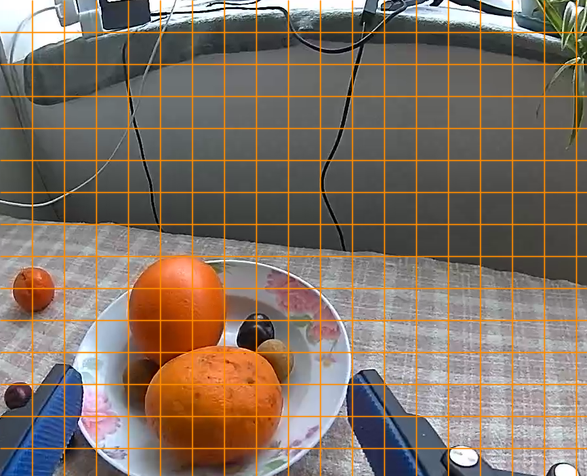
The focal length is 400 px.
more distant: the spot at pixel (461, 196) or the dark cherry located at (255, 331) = spot at pixel (461, 196)
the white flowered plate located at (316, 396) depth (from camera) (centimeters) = 22.4
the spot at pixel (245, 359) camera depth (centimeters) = 20.4
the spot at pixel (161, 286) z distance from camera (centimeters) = 23.6
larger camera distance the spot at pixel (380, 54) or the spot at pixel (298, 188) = spot at pixel (298, 188)
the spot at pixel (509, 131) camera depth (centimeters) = 37.9
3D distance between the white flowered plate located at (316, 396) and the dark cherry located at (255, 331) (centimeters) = 6.2
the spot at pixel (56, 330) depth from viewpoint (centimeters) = 29.4
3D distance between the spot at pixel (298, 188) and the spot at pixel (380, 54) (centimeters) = 18.5
